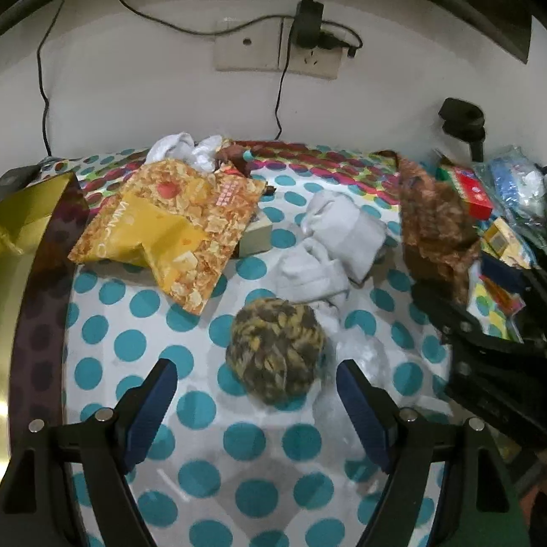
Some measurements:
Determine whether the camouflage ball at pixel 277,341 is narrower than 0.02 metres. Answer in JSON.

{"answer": false}

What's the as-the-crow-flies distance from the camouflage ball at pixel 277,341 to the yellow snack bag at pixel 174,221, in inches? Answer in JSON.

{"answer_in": 4.7}

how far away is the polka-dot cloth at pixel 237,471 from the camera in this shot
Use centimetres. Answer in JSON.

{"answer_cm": 12.0}

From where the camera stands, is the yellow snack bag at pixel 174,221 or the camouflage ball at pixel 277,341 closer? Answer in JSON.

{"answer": "camouflage ball"}

